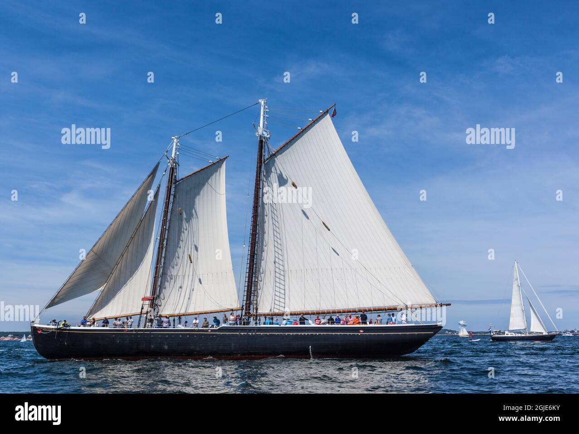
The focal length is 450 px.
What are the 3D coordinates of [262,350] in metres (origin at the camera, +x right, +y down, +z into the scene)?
(-2.43, 12.07, 41.08)

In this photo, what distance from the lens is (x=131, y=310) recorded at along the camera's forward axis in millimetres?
44180

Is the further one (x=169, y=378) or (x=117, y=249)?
(x=117, y=249)

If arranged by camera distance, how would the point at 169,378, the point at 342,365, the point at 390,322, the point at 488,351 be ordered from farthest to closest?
the point at 488,351 → the point at 390,322 → the point at 342,365 → the point at 169,378

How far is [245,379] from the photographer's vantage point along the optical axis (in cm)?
2882

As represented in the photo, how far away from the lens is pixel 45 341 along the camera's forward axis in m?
41.0

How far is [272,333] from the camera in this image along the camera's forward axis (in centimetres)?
4090

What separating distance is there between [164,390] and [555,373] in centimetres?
2731

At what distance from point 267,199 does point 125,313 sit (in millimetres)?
17790

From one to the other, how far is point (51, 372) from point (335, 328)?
2305cm

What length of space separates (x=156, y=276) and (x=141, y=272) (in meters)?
1.49

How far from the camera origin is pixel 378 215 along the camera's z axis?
42664 mm

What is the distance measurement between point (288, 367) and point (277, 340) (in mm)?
6150

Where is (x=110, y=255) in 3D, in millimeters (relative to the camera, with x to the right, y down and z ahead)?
(-17279, 3702, 43734)

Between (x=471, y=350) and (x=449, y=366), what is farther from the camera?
(x=471, y=350)

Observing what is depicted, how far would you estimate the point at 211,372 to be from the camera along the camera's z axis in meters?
32.6

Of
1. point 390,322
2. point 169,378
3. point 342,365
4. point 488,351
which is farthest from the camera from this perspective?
point 488,351

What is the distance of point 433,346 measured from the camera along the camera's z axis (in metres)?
76.8

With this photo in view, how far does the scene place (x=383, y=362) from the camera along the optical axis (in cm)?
3797

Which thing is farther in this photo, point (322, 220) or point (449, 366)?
point (322, 220)

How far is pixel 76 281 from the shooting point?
42.1 m

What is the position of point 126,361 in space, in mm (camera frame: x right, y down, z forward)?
(-14617, 12886, 40497)

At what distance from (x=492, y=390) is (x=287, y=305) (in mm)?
22148
